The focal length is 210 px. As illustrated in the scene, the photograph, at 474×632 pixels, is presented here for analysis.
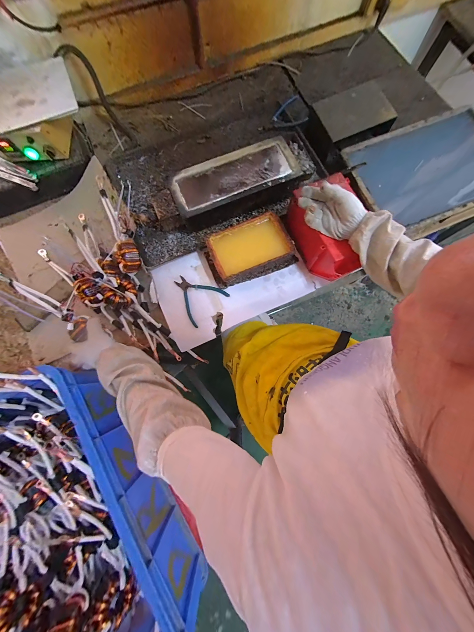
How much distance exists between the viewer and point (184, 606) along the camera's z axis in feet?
1.305

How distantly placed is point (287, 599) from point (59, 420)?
0.638 meters

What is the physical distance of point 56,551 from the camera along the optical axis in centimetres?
46.0

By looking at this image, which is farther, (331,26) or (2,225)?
(331,26)

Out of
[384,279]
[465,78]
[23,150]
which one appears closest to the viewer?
[384,279]

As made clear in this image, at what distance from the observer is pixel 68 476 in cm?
48.2

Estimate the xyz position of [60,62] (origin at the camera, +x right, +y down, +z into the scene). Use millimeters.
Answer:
(-488, -700, 591)

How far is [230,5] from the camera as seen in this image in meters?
0.631

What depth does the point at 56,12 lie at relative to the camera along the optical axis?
0.536 m

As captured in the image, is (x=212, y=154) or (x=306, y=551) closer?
(x=306, y=551)

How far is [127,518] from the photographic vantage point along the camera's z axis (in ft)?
1.288

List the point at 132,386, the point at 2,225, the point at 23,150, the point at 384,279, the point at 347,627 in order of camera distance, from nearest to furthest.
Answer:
1. the point at 347,627
2. the point at 132,386
3. the point at 384,279
4. the point at 23,150
5. the point at 2,225

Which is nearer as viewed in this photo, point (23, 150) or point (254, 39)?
point (23, 150)

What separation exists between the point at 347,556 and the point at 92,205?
2.838 feet

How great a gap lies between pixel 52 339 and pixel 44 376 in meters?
0.214

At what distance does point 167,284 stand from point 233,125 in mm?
578

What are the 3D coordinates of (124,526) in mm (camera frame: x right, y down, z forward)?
(-196, 367, 374)

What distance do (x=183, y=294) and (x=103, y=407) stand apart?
0.334m

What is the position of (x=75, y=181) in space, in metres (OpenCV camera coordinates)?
(-0.500, -0.416, 0.663)

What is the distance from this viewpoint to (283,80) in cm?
76.5

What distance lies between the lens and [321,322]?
4.529 feet

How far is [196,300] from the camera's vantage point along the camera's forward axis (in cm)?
58.6

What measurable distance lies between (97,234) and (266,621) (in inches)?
31.61
